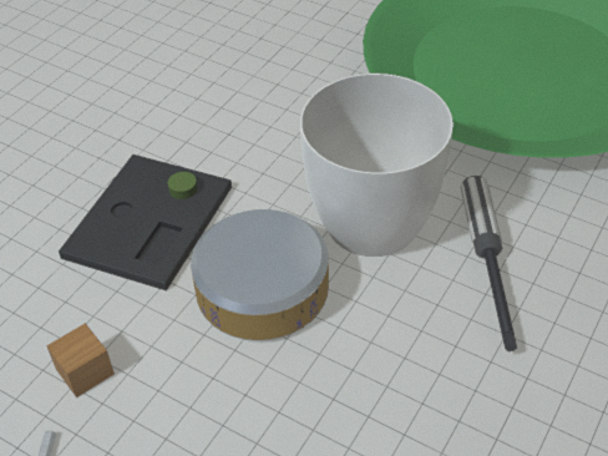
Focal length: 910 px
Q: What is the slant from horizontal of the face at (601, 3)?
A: 29 degrees
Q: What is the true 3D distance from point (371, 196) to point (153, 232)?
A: 16.2 cm
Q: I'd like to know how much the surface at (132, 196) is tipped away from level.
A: 1 degree
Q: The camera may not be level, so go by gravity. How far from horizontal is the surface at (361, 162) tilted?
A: 74 degrees
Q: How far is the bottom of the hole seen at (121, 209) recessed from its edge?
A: 0.3 cm
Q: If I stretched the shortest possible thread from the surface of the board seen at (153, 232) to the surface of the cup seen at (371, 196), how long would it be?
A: 6.7 cm
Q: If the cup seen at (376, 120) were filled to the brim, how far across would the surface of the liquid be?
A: 9.2 cm
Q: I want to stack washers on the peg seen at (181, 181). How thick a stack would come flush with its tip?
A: 0.8 cm
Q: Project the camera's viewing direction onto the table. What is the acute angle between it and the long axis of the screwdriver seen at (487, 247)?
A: 0 degrees
